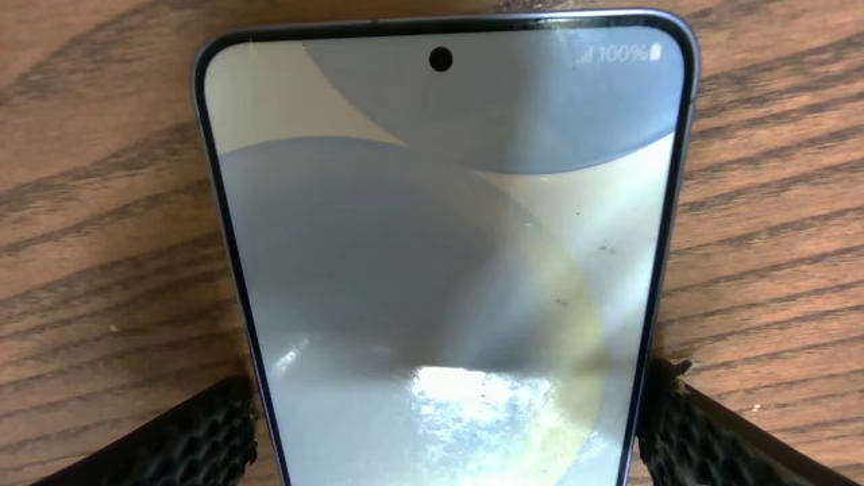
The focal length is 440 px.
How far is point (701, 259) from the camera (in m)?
0.085
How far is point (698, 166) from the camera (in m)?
0.078
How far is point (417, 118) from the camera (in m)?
0.067
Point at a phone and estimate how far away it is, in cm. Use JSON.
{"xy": [446, 153], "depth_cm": 7.0}
